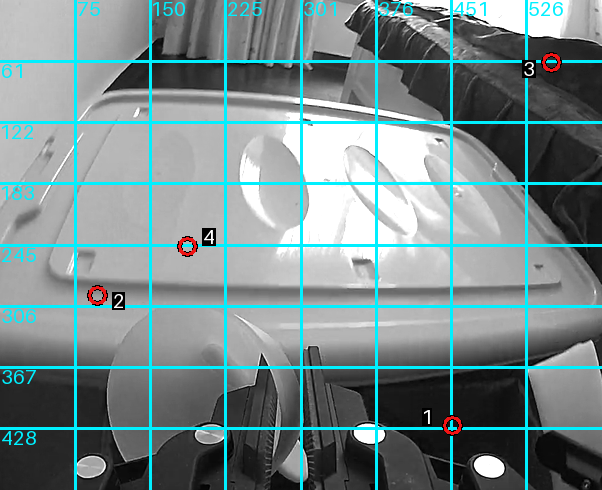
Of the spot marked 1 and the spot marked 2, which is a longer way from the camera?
The spot marked 1, by depth.

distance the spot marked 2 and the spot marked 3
They're about 79.1 cm apart.

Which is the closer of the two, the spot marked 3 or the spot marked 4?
It looks like the spot marked 4 is nearer.

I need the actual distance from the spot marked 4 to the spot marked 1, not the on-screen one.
Approximately 29.3 cm.

